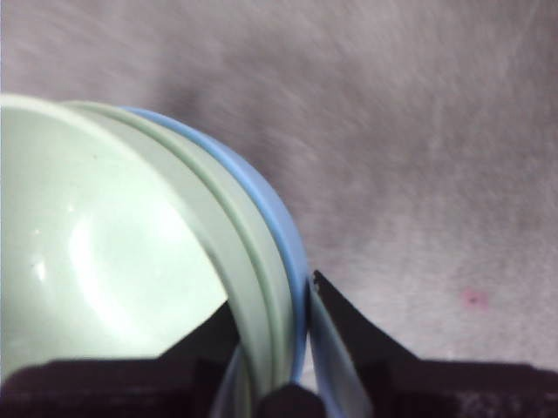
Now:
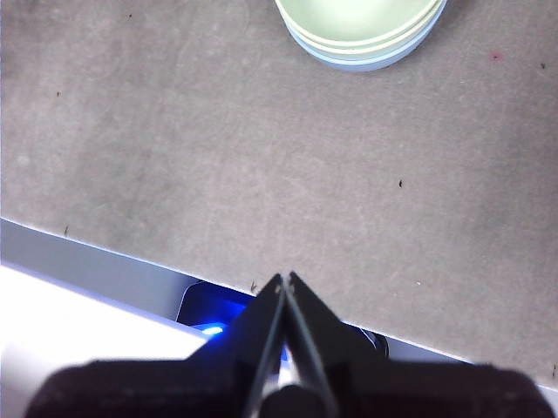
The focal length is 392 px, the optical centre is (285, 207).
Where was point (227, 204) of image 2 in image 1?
out of view
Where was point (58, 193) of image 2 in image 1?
out of view
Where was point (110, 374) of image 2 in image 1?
on the gripper
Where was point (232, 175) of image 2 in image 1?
out of view
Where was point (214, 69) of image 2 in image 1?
hidden
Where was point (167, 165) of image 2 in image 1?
out of view
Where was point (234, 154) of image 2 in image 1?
out of view
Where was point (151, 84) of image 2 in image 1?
out of view
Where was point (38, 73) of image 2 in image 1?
out of view
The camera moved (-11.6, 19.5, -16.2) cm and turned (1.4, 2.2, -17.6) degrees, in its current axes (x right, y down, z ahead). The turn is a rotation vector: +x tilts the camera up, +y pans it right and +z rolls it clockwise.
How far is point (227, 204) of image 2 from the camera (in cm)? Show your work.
Same point in image 1: out of view, so can't triangulate
Depth by eye ≈ 38.2 cm
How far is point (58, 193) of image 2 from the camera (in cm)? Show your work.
Same point in image 1: out of view, so can't triangulate
Depth by eye ≈ 43.1 cm
